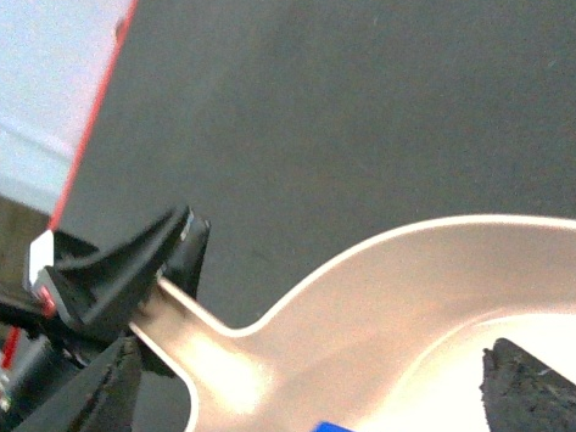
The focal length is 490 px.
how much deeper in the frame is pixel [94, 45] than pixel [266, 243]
51.7 cm.

